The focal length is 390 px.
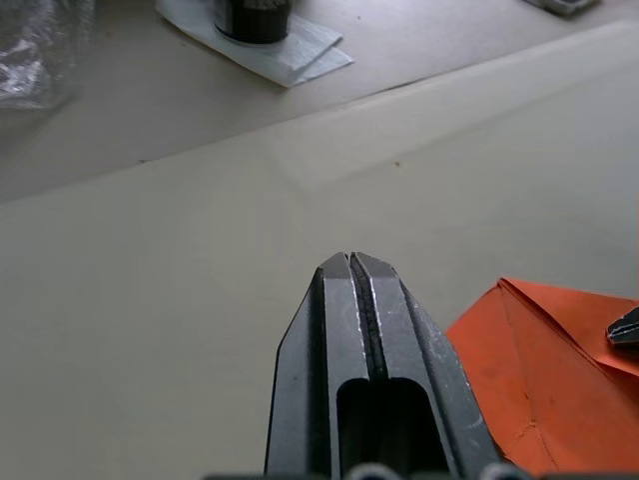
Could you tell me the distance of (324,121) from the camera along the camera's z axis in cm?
24.7

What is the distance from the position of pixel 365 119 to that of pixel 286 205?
0.311ft

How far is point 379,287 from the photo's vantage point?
0.246 feet

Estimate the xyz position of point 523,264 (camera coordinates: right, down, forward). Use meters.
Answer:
(0.104, 0.014, 0.201)

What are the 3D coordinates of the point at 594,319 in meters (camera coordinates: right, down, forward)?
(0.130, 0.039, 0.186)

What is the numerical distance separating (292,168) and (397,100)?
4.28 inches

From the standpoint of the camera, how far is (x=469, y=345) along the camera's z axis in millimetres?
164

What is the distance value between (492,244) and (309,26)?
22.4 centimetres

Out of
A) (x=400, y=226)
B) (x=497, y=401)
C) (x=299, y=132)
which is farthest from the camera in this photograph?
(x=299, y=132)

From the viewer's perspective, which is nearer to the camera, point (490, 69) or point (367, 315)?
point (367, 315)

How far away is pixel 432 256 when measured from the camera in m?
0.193

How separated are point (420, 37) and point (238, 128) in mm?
203

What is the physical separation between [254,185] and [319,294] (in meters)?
0.138

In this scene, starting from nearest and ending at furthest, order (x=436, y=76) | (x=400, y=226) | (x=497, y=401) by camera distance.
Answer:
1. (x=497, y=401)
2. (x=400, y=226)
3. (x=436, y=76)

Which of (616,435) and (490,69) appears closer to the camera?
(616,435)

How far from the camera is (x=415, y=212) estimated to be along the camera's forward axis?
0.211m

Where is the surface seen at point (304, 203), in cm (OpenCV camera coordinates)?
(-0.8, -1.7, 20.1)

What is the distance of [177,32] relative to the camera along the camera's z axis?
0.914 ft

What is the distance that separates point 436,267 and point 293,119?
0.408 ft

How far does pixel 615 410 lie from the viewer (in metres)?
0.162

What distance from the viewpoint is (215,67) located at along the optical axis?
0.261m

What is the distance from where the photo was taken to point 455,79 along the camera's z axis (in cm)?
30.7

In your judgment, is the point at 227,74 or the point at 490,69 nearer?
the point at 227,74
